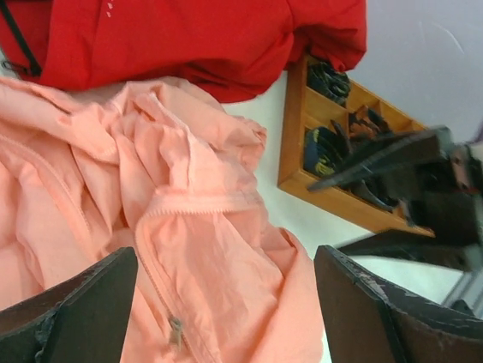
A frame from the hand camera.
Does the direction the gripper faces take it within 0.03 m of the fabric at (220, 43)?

No

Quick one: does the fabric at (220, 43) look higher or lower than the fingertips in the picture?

Higher

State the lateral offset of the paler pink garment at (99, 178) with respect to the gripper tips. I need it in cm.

11.4 cm to the left

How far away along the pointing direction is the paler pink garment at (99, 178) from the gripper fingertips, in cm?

Approx. 15.1 cm

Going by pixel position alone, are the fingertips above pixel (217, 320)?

Yes

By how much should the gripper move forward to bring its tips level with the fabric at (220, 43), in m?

Approx. 0.310 m

